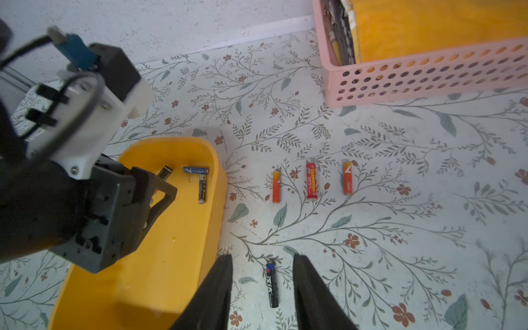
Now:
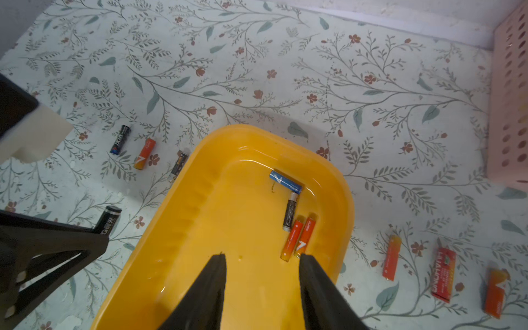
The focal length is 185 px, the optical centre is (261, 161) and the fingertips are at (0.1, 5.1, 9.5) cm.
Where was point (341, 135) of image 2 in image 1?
[229, 123]
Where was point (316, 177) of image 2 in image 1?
[207, 155]
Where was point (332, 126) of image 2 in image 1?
[222, 120]
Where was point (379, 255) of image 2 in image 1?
[270, 190]
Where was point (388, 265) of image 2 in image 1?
[273, 193]
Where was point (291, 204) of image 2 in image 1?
[201, 183]
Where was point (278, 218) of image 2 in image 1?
[195, 196]
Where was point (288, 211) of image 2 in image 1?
[200, 188]
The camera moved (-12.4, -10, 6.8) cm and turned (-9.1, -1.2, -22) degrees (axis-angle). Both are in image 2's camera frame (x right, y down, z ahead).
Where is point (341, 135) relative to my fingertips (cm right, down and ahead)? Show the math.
In image 1: (229, 123)
Lens distortion: small
Without the rotation = (229, 123) rotated by (9.1, 1.2, 22) degrees = (254, 83)
Disparity in x = 254 - 341 = -87 px
Pixels from centre = 254 - 261 = -7 px
Depth = (focal length * move right - pixels from centre * move ahead) / disparity = (185 * (-12.4) - (-7) * 6.8) / (-87) = (-2294 - (-47.6)) / (-87) = -2246.4 / (-87) = 25.8 cm
Right of the camera: about 11.1 cm
Down from the camera: about -3.4 cm
From the fingertips = (right, down, depth) - fingertips = (11.1, -3.4, 25.8) - (0.1, 5.1, 9.5) = (11.0, -8.5, 16.3) cm
Between the fingers? no
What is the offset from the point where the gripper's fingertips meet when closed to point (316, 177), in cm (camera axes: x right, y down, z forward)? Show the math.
In image 1: (207, 155)
Lens distortion: small
Without the rotation = (207, 155) rotated by (9.1, 1.2, 22) degrees = (222, 106)
Disparity in x = 222 - 316 = -94 px
Pixels from centre = 222 - 261 = -39 px
Depth = (focal length * move right - pixels from centre * move ahead) / disparity = (185 * (-12.4) - (-39) * 6.8) / (-94) = (-2294 - (-265.2)) / (-94) = -2028.8 / (-94) = 21.6 cm
Right of the camera: about 6.4 cm
Down from the camera: about 1.7 cm
From the fingertips = (right, down, depth) - fingertips = (6.4, 1.7, 21.6) - (0.1, 5.1, 9.5) = (6.3, -3.4, 12.1) cm
Between the fingers? no
